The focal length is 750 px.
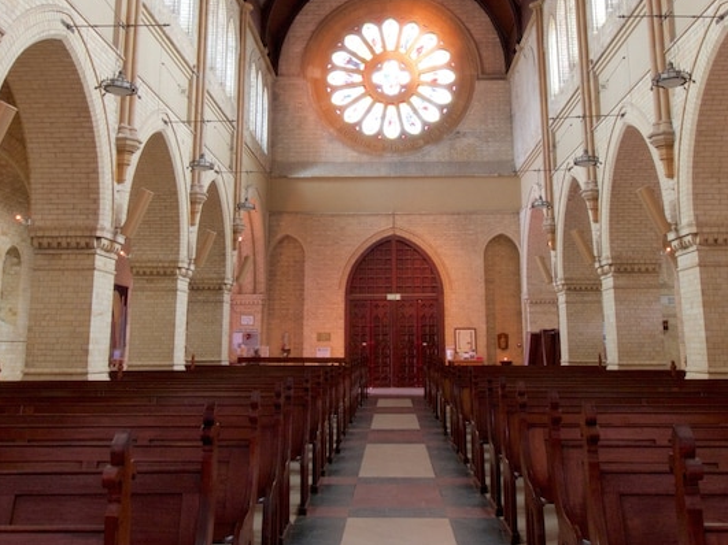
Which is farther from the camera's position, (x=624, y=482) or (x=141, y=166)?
(x=141, y=166)

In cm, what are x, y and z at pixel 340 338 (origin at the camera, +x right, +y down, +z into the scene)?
(-67, 194, 2228)

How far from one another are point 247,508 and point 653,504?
6.64 feet

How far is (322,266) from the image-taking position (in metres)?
22.4

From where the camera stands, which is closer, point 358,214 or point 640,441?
point 640,441

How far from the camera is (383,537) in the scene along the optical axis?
17.6ft

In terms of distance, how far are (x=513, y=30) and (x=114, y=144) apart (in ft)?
47.9

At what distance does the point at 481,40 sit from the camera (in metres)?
23.2

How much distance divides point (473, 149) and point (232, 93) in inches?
321

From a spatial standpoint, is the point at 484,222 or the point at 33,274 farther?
the point at 484,222

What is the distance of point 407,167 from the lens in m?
22.7

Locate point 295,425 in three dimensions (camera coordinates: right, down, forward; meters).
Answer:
(-0.57, 1.28, 6.43)

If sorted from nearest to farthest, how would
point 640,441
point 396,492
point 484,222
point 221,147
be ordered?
point 640,441 → point 396,492 → point 221,147 → point 484,222

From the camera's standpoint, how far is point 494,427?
252 inches

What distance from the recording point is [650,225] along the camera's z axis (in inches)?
553

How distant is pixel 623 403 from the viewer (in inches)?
226

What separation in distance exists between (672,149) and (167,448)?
9.24 metres

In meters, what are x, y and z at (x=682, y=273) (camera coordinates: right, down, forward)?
(4.62, 0.01, 10.72)

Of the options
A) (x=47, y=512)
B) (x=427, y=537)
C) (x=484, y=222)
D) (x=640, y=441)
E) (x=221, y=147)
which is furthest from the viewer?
(x=484, y=222)

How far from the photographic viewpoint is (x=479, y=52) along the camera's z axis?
75.8 ft

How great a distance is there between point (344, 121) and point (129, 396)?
16.9 meters

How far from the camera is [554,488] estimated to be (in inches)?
152

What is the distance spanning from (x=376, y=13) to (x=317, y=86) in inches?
121
